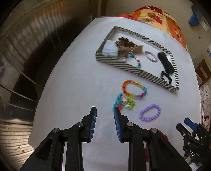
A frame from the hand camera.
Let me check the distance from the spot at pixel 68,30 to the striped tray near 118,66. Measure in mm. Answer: 373
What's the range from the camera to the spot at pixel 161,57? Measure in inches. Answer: 11
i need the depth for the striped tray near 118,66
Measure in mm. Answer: 242
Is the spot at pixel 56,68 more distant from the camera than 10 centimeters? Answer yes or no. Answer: Yes.
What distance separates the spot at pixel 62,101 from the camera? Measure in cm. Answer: 20
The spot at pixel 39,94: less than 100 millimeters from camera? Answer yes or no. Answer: No.
